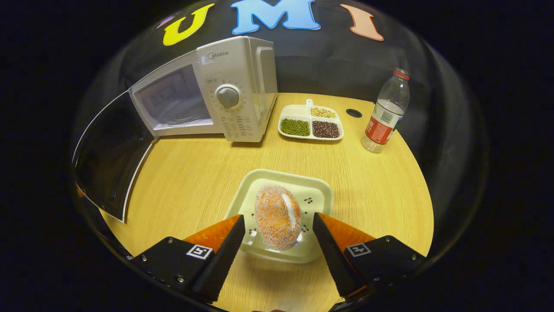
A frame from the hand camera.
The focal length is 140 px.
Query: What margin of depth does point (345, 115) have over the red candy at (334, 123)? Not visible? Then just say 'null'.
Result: null
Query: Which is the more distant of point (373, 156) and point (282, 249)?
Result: point (373, 156)
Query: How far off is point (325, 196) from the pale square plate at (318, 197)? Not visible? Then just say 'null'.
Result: about 1.1 cm
